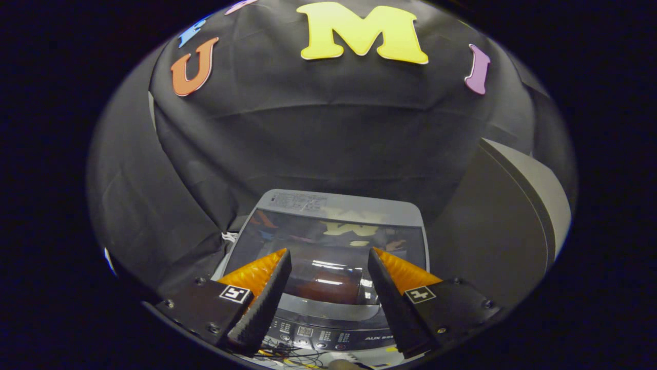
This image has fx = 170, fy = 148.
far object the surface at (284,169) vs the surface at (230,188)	The surface at (230,188)
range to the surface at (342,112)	46.4 centimetres
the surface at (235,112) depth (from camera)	45.6 centimetres
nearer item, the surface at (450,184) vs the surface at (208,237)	The surface at (450,184)
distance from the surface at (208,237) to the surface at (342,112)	115.2 centimetres
